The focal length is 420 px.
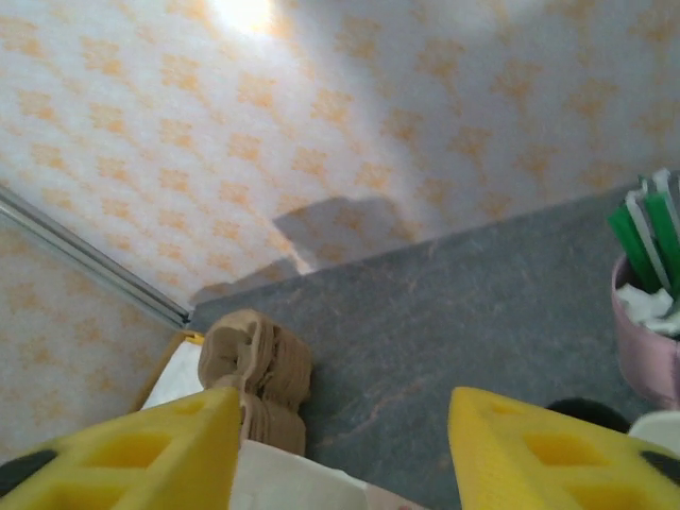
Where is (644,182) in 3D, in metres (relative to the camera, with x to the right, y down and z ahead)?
(0.236, -0.055, 0.323)

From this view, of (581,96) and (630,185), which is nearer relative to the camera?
(581,96)

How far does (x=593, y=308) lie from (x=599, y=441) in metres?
0.508

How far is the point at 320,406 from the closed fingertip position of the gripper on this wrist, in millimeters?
552

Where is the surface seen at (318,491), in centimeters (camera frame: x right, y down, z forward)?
(-1.7, 15.7, 27.0)

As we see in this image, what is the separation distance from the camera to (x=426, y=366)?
56.5cm

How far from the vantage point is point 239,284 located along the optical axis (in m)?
0.852

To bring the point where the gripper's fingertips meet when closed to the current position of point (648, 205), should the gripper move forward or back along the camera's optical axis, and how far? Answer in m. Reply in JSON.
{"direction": "forward", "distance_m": 0.237}

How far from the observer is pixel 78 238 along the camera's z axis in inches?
30.41

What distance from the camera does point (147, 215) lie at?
28.13 inches

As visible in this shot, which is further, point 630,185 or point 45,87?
point 630,185

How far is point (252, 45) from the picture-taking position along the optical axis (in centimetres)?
47.5

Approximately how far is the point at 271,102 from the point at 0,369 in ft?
1.937

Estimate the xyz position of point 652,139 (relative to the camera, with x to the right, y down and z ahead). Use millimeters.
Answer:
(393, -142, 523)

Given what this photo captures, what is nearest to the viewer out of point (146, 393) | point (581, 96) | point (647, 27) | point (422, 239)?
point (647, 27)

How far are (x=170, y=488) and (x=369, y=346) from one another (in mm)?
585

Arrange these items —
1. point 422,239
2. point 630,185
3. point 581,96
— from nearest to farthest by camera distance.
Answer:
1. point 581,96
2. point 630,185
3. point 422,239

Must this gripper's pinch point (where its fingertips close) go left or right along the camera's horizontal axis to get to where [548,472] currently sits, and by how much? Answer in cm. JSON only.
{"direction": "right", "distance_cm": 2.9}

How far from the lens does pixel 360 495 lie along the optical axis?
25.4cm

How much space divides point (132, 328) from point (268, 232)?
0.386 metres

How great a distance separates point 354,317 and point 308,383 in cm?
13.4

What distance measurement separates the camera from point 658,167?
553 mm

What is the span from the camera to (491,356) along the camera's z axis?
52.9 cm

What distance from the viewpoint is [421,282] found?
2.148ft

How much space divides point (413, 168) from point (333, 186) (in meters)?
0.124

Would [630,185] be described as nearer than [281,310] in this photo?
Yes

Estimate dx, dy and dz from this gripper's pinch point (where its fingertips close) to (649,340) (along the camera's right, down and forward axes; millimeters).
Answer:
(241, 35, 232)
